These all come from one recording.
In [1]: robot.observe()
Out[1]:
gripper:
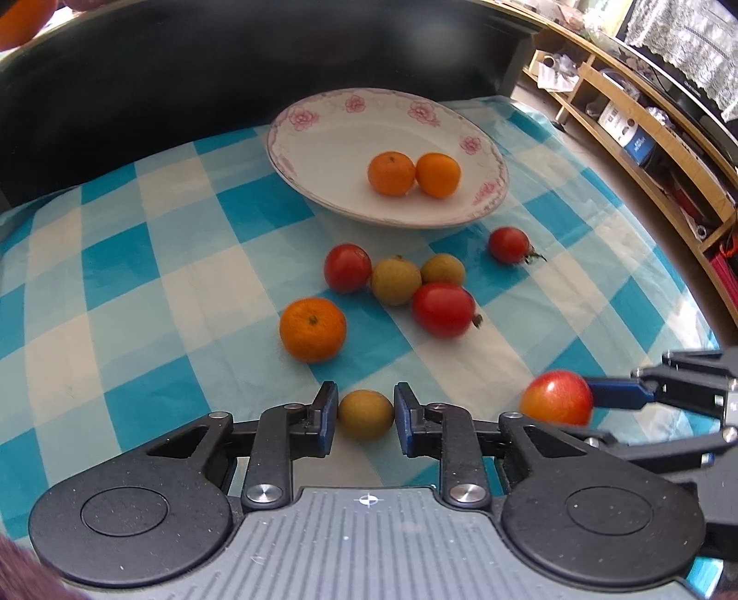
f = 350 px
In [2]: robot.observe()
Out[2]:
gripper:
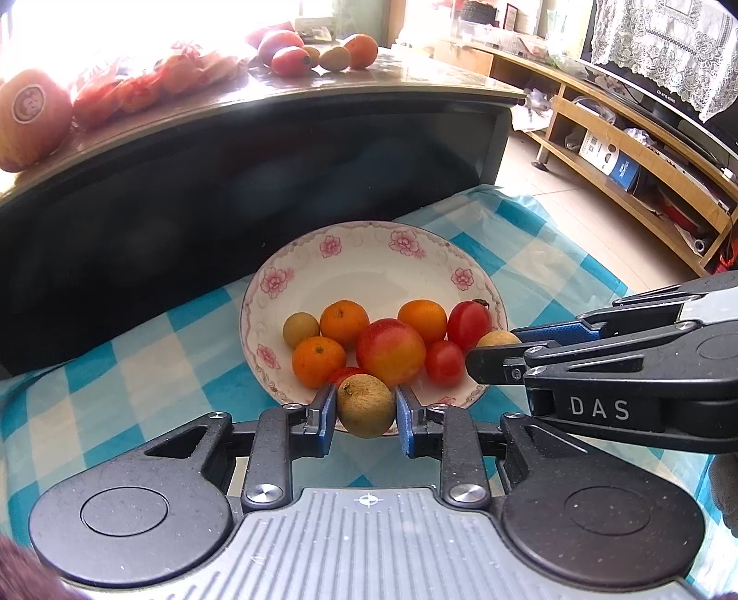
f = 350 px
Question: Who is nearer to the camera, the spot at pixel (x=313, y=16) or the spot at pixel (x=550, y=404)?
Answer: spot at pixel (x=550, y=404)

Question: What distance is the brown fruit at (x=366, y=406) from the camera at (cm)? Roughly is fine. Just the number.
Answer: 14

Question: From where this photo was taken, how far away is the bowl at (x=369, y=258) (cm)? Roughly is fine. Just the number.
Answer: 29

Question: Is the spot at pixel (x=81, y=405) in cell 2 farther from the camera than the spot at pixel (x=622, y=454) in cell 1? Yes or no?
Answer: yes

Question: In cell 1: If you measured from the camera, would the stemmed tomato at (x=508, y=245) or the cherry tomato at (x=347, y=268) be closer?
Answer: cherry tomato

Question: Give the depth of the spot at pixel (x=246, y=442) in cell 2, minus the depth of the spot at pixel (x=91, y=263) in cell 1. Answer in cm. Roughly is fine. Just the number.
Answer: -8

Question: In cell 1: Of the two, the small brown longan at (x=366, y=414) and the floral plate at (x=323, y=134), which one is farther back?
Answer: floral plate

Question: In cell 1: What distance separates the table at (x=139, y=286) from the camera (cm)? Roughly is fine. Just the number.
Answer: 18

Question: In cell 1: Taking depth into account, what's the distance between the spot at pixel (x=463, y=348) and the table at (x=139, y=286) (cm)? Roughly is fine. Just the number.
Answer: 20

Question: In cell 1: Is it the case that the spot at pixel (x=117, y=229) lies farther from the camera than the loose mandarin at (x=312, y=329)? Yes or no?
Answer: yes

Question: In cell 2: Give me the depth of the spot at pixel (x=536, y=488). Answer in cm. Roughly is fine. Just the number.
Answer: 6

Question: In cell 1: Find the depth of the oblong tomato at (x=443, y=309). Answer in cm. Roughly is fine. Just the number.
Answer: 18

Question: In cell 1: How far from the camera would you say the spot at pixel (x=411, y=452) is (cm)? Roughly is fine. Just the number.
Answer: 10

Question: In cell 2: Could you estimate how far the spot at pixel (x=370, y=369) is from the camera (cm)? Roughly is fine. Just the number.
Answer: 20

